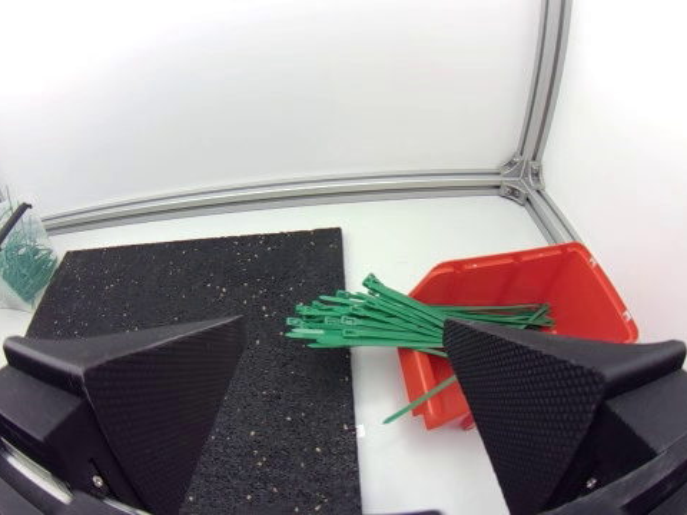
Need to know the nearer one: the surface at (x=420, y=73) or the surface at (x=367, y=376). Reply in plain English. Comparing the surface at (x=420, y=73) with the surface at (x=367, y=376), the nearer to the camera is the surface at (x=367, y=376).
Tell me the distance between the camera and the surface at (x=301, y=482). (Unit: millimeters) A rough figure will do. Reply in plain English. Measured from the camera, the surface at (x=301, y=482) is 264 mm away.
What's the depth of the surface at (x=99, y=153) in this frame (millimeters)? A rough figure will do. Reply in plain English. From the lens, the surface at (x=99, y=153) is about 503 mm away.
What's the distance between the surface at (x=99, y=153) and the surface at (x=420, y=73) (millimeters)? A rough figure will do. Reply in plain English. The segment joining the surface at (x=99, y=153) and the surface at (x=420, y=73) has a length of 633 mm.
1000 mm — is the surface at (x=445, y=139) closer than that to the camera? Write 1 for yes and 0 for no. 1
Between the surface at (x=367, y=376) and the surface at (x=445, y=139), what's the distance (millimeters)? A rough figure will do. Reply in plain English. Measured point to point, the surface at (x=367, y=376) and the surface at (x=445, y=139) are 427 mm apart.
How far away does the surface at (x=228, y=281) sit from the point where this was shot (millimeters)? A rough figure will do. Reply in plain English. From the look of it, the surface at (x=228, y=281) is 450 mm from the camera.
